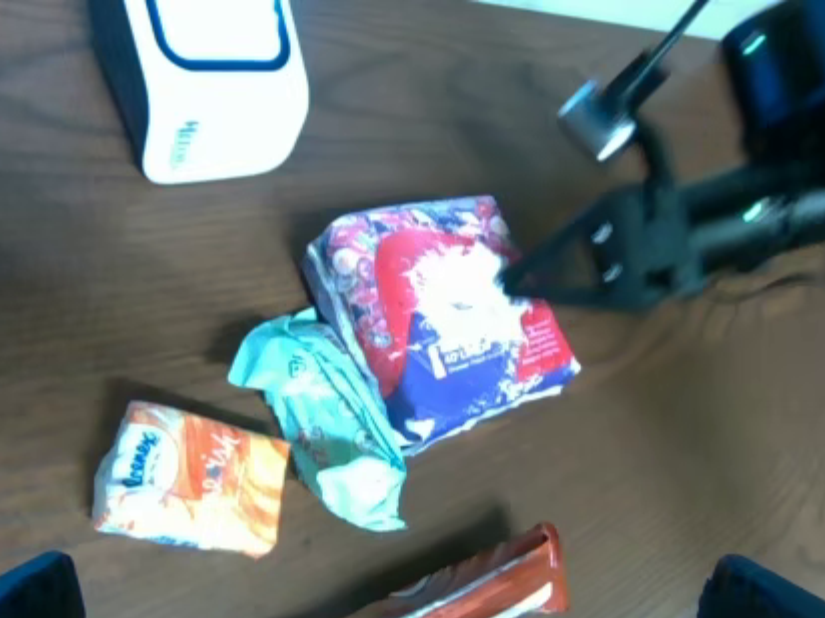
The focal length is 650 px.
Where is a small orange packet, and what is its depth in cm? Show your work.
Pixel: (189, 481)
Edge pixels: (102, 462), (281, 497)
Size in the image = sqrt((281 - 102)**2 + (497 - 462)**2) = 182 px
True size ~ 7.5 cm
Distance = focal length * true size / size in the image = 650 * 7.5 / 182 = 26.8 cm
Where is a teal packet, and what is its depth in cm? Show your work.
Pixel: (295, 367)
Edge pixels: (259, 326), (399, 515)
Size in the image = sqrt((399 - 259)**2 + (515 - 326)**2) = 235 px
True size ~ 11.2 cm
Distance = focal length * true size / size in the image = 650 * 11.2 / 235 = 31.0 cm
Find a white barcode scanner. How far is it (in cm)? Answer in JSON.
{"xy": [197, 57], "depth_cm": 30.7}
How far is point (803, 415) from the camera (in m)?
0.604
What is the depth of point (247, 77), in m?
0.320
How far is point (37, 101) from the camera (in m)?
0.328
